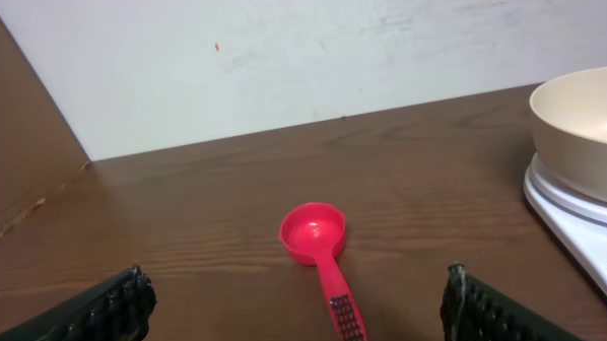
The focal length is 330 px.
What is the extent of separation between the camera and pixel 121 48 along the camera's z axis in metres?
0.57

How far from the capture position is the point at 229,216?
41.7 centimetres

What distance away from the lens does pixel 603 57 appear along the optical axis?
54.1 cm

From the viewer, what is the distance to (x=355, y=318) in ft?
0.82

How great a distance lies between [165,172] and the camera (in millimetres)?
572

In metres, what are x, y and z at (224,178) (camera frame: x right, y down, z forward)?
(-0.121, 0.012, 0.507)

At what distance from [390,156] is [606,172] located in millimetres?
244

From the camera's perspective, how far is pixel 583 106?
32.7 cm

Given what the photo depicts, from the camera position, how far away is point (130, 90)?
608mm

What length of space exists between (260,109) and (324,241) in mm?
349

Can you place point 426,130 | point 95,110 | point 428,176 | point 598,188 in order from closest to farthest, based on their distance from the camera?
point 598,188
point 428,176
point 426,130
point 95,110

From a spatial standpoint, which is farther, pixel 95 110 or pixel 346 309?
pixel 95 110

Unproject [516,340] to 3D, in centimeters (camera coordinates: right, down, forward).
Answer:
(4.6, 3.7, 7.0)

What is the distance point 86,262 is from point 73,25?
411mm

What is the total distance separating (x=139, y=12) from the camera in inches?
21.16

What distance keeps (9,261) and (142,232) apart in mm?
192

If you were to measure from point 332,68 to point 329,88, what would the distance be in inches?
1.40

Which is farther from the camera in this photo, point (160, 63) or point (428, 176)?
point (160, 63)

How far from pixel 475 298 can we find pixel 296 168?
1.330 feet

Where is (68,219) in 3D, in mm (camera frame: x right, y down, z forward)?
(-364, 76, 500)

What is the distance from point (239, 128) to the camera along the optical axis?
636 mm

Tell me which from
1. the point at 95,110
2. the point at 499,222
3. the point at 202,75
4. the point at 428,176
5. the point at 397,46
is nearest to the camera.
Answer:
the point at 499,222

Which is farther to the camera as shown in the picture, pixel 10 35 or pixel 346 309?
pixel 10 35
